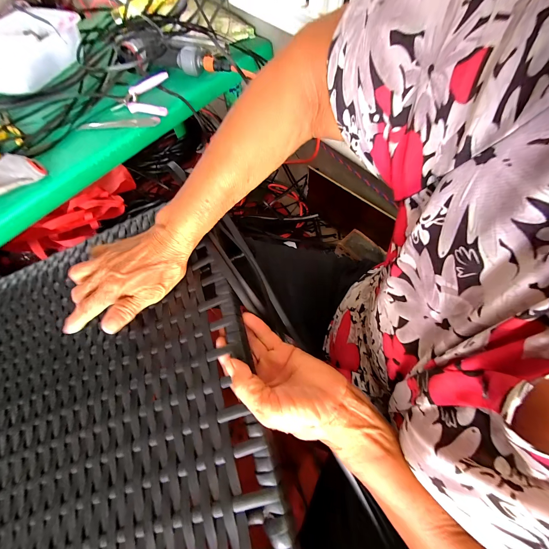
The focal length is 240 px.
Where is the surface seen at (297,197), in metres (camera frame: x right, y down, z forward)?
(0.094, -0.310, 0.950)

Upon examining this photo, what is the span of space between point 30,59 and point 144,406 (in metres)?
0.831

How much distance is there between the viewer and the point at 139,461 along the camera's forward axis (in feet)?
0.710

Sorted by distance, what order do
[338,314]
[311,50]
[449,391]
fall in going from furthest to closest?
[338,314]
[311,50]
[449,391]

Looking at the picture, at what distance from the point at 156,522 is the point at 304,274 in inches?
15.70

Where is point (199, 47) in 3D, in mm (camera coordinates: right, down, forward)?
(-183, -552, 574)

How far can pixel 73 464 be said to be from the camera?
0.230 metres

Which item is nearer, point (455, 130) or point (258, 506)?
point (455, 130)

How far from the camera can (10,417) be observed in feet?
0.878

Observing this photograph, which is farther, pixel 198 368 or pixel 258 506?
pixel 198 368

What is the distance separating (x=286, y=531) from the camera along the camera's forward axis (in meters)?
0.172

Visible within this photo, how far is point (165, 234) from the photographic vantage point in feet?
0.811

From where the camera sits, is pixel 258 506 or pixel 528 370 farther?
pixel 258 506

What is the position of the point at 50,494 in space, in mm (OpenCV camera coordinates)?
(-215, 211, 227)

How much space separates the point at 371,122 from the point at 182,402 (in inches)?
11.51

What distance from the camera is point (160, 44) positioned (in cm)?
56.8

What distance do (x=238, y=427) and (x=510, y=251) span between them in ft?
0.758

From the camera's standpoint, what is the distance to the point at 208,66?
0.563 metres

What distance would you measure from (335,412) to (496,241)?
0.542 feet

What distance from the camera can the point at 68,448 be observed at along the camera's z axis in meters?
0.238

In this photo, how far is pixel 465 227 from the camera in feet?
0.507

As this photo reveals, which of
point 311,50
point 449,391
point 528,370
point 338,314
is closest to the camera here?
point 528,370

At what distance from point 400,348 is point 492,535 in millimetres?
123
